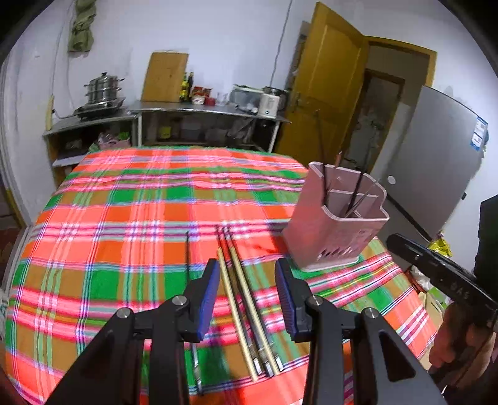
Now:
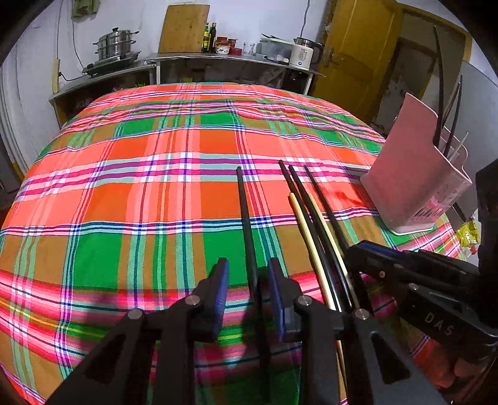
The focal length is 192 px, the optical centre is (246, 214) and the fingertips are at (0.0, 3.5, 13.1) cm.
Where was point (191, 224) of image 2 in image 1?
[158, 267]
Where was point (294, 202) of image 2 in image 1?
[219, 254]
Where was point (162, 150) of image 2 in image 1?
[140, 218]
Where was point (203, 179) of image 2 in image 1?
[165, 240]
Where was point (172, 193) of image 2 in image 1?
[147, 248]
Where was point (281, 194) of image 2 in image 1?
[213, 248]
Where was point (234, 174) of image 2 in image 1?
[184, 236]
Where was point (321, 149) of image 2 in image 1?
[253, 210]
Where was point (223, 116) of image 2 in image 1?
[181, 190]
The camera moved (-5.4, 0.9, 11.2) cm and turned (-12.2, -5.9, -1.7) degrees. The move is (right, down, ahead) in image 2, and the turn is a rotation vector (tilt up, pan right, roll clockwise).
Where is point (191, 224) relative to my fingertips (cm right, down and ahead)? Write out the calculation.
Match in image 1: (158, 267)
Lens distortion: too large to triangulate
Depth by eye ≈ 14.1 cm
Right of the camera = (x - centre x) · depth / focal length = (191 - 246) · 14.1 / 192 = -4.0 cm
Down from the camera = (y - centre y) · depth / focal length = (224 - 214) · 14.1 / 192 = 0.7 cm
From the fingertips = (right, down, depth) - fingertips = (-4.0, 0.7, 14.1) - (0.0, 3.5, 13.1) = (-4.0, -2.8, 1.0) cm
Between the fingers? no
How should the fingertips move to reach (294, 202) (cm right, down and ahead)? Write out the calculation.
Match in image 1: (219, 254)
Lens distortion: small
With the camera's turn undone = (219, 254) rotated by (12.2, 5.9, 1.7) degrees = (239, 212)
Shift in x = 239 - 294 = -55 px
Pixels from centre = 239 - 246 = -7 px
Depth = (focal length · move right - pixels from centre · move ahead) / shift = (192 · (-5.4) - (-7) · 11.2) / (-55) = (-1036.8 - (-78.4)) / (-55) = -958.4 / (-55) = 17.4 cm
Right of the camera = (x - centre x) · depth / focal length = (294 - 246) · 17.4 / 192 = 4.3 cm
Down from the camera = (y - centre y) · depth / focal length = (202 - 214) · 17.4 / 192 = -1.1 cm
From the fingertips = (right, down, depth) - fingertips = (4.3, -1.1, 17.4) - (0.0, 3.5, 13.1) = (4.3, -4.6, 4.3) cm
Between the fingers? no
